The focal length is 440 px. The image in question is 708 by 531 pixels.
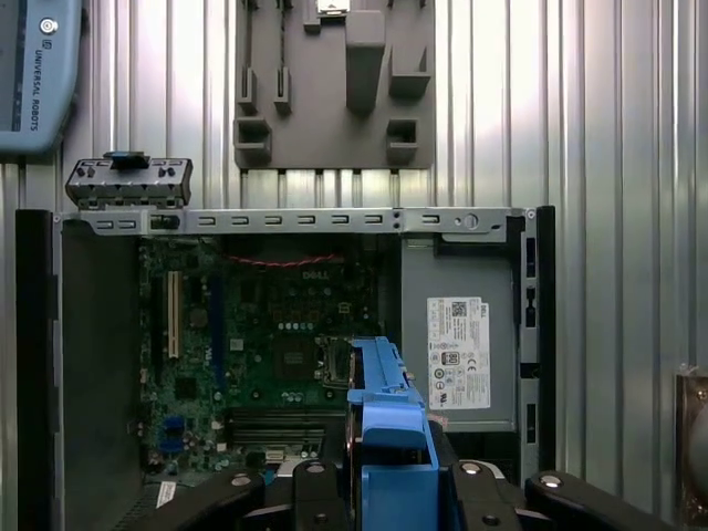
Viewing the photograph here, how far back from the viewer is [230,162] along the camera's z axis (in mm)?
458

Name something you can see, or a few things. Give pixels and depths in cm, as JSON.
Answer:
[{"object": "grey power-supply box", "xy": [460, 333], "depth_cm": 30.2}, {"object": "motherboard", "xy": [254, 333], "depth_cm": 44.2}]

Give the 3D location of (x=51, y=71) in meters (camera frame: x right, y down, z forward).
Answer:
(-0.297, -0.196, 0.424)

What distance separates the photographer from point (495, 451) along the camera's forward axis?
0.31 metres

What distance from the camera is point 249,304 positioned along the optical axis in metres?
0.44

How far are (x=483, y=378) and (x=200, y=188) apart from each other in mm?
337

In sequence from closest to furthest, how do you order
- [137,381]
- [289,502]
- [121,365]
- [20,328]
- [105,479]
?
[289,502] < [20,328] < [105,479] < [121,365] < [137,381]

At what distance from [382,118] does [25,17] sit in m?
0.36

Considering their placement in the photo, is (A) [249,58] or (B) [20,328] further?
(A) [249,58]

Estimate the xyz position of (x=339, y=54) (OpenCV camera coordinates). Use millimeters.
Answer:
(-16, -224, 451)

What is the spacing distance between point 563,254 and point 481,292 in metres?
0.21

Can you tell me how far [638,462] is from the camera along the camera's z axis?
18.02 inches

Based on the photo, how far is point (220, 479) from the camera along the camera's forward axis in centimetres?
10.3

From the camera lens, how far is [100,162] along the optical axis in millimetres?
338

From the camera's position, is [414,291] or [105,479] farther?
[105,479]

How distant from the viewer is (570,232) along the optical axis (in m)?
0.46

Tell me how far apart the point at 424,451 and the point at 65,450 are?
289mm

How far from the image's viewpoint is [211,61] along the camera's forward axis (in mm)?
459
